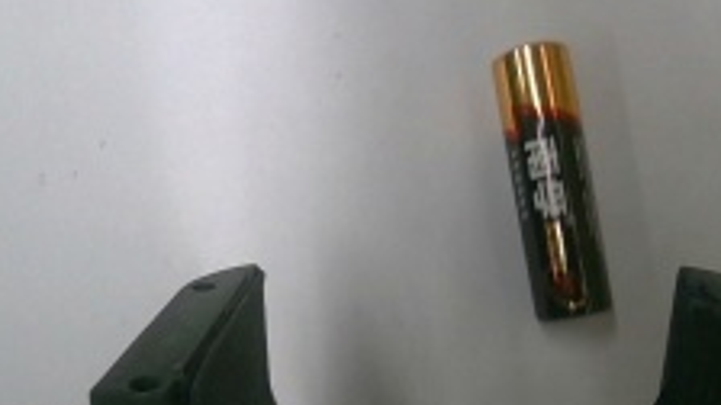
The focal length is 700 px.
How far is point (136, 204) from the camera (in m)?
0.13
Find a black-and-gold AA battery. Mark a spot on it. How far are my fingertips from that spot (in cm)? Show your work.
Where the fingertips would meet: pixel (466, 339), depth ≈ 11.2 cm
Black-and-gold AA battery: pixel (532, 69), depth ≈ 12.4 cm
Ahead = object depth − fingertip depth = 12.4 − 11.2 = 1.2 cm
Right of the fingertips ≈ 1.3 cm
Down from the fingertips ≈ -4.7 cm
Distance = √(ahead² + right² + down²) = √(1.2² + 1.3² + (-4.7)²) = 5.0 cm
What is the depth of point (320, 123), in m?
0.13
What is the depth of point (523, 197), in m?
0.12
